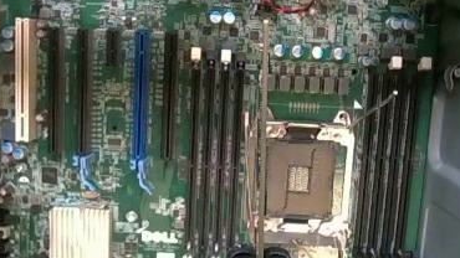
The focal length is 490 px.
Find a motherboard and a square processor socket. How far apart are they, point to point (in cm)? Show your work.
Motherboard: at (170, 115), depth ≈ 34.9 cm
Square processor socket: at (300, 174), depth ≈ 35.5 cm
Gap across the image ≈ 10.2 cm
Depth gap = 35.5 − 34.9 = 0.6 cm
Total distance = √(gap across the image² + depth gap²) = √(10.2² + 0.6²) = 10.2 cm
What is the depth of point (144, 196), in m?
0.361
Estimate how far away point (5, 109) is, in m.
0.353
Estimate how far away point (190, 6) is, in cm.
34.3
